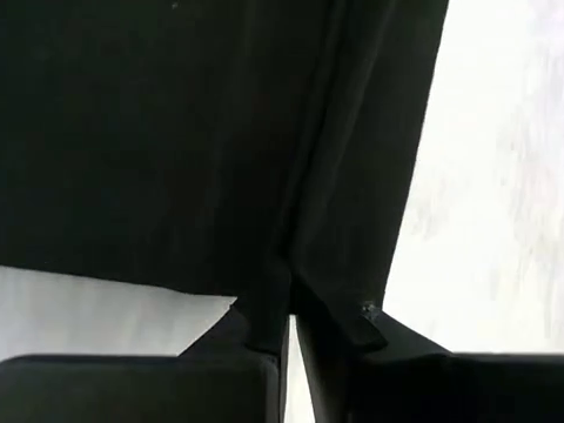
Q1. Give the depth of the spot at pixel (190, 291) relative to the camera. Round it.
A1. 4 in

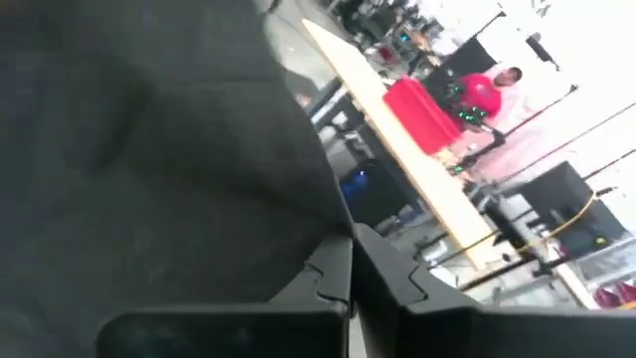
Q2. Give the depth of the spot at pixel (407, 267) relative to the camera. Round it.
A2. 3 in

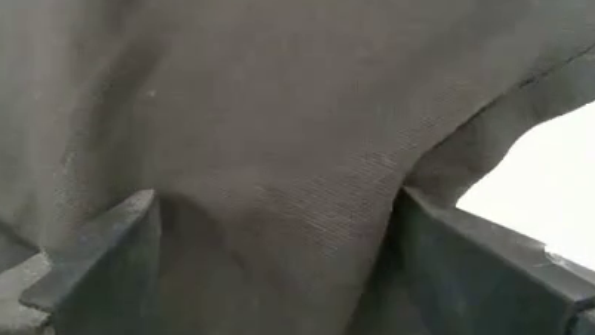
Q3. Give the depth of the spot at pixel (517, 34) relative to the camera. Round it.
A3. 5 in

